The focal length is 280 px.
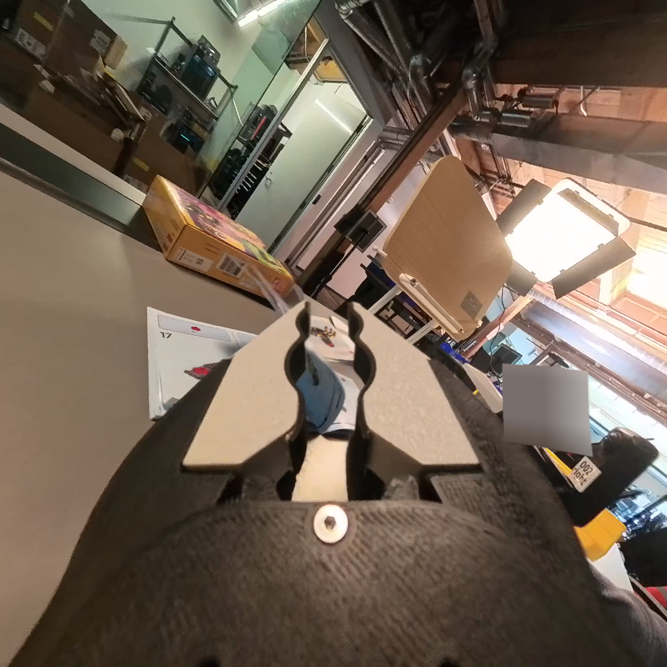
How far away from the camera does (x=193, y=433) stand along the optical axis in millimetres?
70

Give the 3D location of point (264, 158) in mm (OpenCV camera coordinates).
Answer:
(-1101, -2784, 4446)

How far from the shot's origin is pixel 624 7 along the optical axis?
6.099 ft

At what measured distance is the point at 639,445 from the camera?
26.7cm

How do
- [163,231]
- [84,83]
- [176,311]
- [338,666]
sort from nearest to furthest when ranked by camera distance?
[338,666]
[176,311]
[163,231]
[84,83]

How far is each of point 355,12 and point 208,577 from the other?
13.123ft

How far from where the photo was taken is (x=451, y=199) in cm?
50.4

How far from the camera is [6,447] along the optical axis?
98mm

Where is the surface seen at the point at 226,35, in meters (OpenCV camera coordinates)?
(-1.430, -3.993, 3.746)

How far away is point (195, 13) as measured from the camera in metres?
3.503

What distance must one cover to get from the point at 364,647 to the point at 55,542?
0.356 ft

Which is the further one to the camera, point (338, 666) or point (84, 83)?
point (84, 83)

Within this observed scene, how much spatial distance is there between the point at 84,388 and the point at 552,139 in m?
3.396

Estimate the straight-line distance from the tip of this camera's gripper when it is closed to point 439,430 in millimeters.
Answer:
94

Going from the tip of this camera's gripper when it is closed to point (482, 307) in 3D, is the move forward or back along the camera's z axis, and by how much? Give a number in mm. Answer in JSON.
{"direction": "forward", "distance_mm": 495}

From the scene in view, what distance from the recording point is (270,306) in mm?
397

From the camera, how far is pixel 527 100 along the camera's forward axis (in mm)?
2449

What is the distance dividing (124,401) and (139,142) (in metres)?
2.664

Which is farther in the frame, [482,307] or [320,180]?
[320,180]

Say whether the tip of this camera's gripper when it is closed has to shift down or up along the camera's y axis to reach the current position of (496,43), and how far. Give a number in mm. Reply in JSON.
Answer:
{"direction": "up", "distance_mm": 2370}

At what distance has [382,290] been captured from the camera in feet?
9.201

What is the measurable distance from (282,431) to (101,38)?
4.068 meters

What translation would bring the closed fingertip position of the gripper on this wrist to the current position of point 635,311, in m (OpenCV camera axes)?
(5.221, -0.367, 4.691)

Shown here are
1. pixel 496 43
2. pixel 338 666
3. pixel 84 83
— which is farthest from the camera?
pixel 496 43

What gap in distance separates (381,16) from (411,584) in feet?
12.942

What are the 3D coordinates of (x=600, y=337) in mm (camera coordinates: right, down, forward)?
(4675, 76, 4894)

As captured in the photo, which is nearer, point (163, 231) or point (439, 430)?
point (439, 430)
